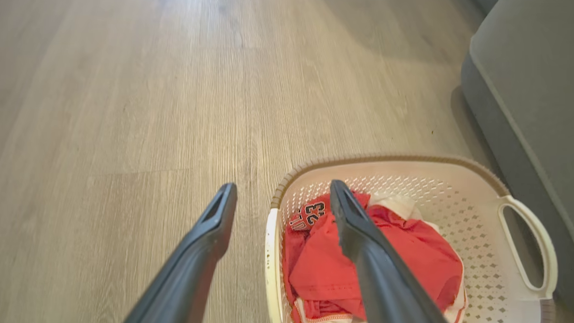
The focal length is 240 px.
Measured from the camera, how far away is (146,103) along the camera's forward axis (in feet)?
1.634

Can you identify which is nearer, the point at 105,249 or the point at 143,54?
the point at 105,249

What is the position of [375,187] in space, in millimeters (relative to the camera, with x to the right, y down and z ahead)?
(133, 39, 350)

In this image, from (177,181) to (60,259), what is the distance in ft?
0.691

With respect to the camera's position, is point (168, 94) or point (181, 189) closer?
point (181, 189)

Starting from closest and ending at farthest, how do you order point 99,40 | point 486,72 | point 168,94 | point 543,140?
point 543,140
point 486,72
point 168,94
point 99,40

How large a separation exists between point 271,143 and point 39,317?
1.483ft

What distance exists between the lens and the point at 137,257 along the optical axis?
369 millimetres

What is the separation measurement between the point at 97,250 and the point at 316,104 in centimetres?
48.2

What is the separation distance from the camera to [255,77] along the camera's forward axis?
54.3 cm

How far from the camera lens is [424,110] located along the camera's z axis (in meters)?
0.523

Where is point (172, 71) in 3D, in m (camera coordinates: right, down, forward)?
(-0.267, -0.212, 0.540)

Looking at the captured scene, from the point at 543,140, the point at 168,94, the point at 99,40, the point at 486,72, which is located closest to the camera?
the point at 543,140

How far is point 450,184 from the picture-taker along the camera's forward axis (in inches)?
12.62

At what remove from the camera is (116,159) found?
1.443ft

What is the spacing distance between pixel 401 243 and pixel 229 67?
507 mm

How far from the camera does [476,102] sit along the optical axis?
43.7cm

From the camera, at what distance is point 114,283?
0.352 metres

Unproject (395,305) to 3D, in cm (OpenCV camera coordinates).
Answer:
(2.6, 3.4, 5.5)

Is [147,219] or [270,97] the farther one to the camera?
[270,97]

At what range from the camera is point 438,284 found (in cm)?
30.6

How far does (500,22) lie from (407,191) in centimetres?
33.2

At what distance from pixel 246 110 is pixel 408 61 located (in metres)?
0.436
